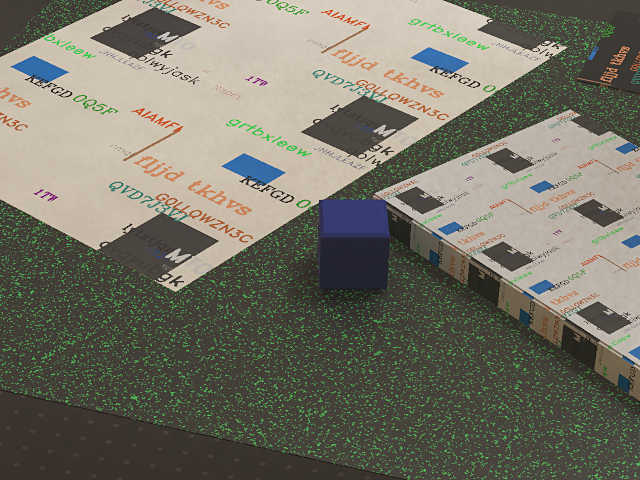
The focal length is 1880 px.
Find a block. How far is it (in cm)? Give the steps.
Pixel: (353, 244)
Edges: (353, 199), (353, 288)
Span in the image = 288 − 199 = 89 px
Physical span ≈ 3.8 cm
Distance from the camera = focal length × physical span ÷ span in the image = 1880 × 3.8 ÷ 89 = 80.3 cm
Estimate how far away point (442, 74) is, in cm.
95.6
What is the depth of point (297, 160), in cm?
88.2
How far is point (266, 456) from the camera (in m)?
1.806
